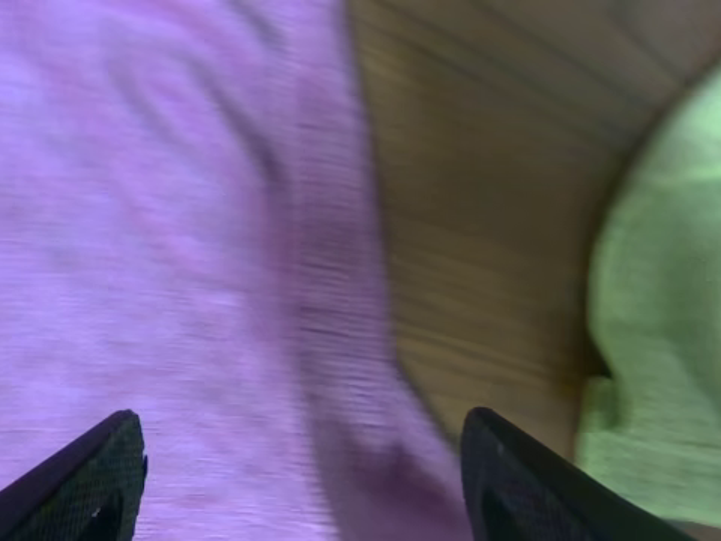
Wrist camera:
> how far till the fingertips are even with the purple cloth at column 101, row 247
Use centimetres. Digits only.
8.8
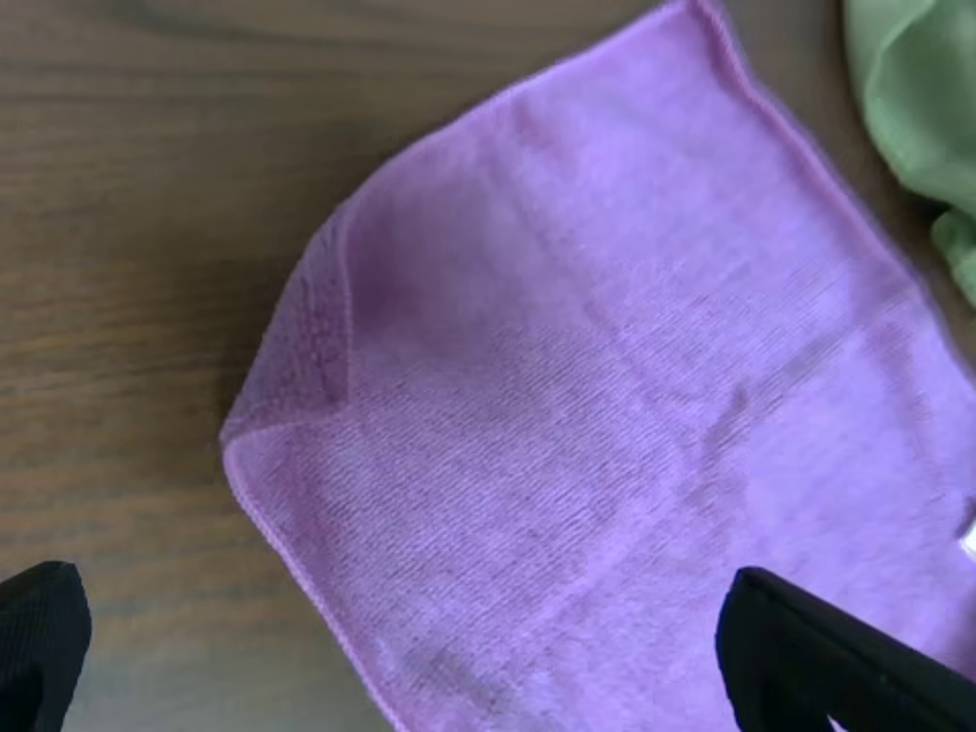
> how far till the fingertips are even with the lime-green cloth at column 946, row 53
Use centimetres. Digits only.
29.5
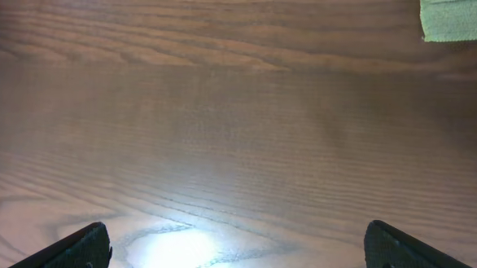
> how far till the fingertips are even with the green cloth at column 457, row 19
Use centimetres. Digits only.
20.3
